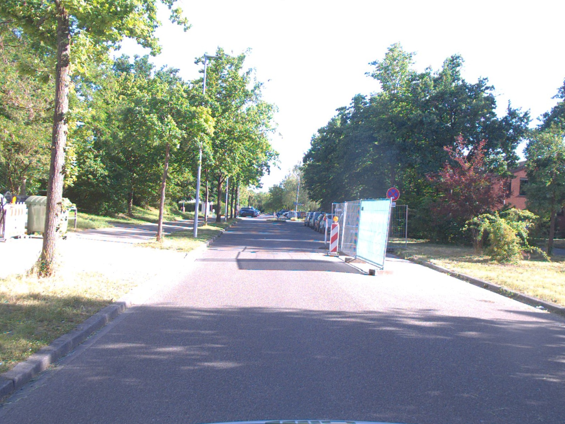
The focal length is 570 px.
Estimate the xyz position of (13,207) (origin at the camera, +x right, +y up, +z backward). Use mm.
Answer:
(-8434, 123, -17821)

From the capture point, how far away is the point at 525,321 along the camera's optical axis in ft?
30.2

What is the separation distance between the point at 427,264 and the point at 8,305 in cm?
1512

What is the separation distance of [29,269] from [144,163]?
33.2 meters

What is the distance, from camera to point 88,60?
11.4 meters

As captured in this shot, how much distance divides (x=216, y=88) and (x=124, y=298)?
25.3 meters

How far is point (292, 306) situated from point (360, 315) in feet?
4.19

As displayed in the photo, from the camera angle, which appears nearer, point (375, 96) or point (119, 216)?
point (375, 96)

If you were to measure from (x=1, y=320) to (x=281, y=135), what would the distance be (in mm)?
50047

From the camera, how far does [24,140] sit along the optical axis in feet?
78.3

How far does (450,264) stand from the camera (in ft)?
63.1

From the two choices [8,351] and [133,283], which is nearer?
[8,351]

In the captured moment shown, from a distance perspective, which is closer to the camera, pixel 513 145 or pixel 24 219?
pixel 24 219

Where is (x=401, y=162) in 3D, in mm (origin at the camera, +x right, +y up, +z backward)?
(7825, 3114, -37406)

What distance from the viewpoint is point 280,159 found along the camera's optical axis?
5140 centimetres

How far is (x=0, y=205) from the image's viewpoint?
742 inches

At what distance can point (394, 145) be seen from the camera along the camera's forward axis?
33.1 meters

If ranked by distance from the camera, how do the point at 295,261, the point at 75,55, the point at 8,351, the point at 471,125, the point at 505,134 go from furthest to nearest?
the point at 471,125 → the point at 505,134 → the point at 295,261 → the point at 75,55 → the point at 8,351

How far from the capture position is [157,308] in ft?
29.9

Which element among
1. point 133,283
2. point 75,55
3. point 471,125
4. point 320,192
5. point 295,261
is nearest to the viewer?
point 75,55

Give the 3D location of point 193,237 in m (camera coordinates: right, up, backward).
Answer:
(-4.26, -1.18, -27.30)

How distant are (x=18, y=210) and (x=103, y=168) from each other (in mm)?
24607

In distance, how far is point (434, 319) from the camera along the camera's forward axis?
8817 mm
